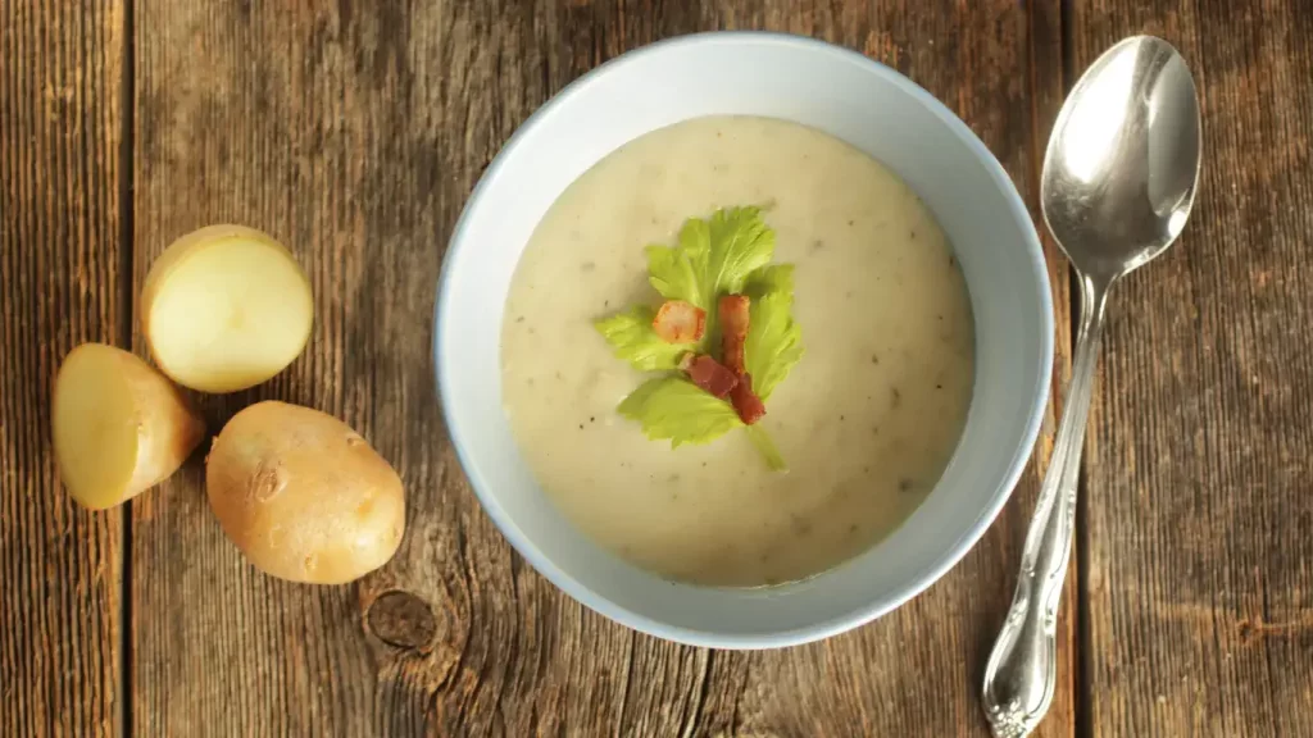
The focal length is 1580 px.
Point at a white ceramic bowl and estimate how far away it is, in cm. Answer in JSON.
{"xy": [832, 112], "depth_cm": 40.9}
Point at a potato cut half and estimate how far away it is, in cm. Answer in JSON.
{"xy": [226, 309], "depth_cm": 43.5}
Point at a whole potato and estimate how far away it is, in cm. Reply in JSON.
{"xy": [305, 495], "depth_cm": 42.4}
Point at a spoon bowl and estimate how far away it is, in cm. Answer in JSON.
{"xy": [1125, 159], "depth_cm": 44.6}
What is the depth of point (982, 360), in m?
0.41
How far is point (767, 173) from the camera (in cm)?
41.4
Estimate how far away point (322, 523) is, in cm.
42.4
